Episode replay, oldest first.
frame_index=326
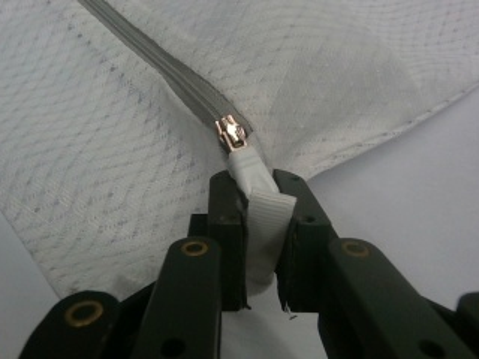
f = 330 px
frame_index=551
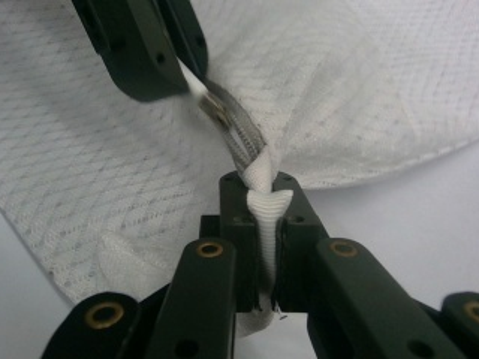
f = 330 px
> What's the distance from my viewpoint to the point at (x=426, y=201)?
155 millimetres.
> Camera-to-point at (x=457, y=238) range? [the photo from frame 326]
132 millimetres.
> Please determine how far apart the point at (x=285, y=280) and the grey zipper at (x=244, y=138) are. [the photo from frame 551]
38 millimetres.
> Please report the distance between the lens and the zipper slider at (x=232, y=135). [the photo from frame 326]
98 millimetres.
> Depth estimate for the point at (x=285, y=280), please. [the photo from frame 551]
76 millimetres.
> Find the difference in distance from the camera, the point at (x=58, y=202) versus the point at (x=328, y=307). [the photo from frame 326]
57 millimetres.
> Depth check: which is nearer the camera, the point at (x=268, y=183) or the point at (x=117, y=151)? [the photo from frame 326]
The point at (x=268, y=183).
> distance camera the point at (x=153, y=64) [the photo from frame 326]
138 millimetres.
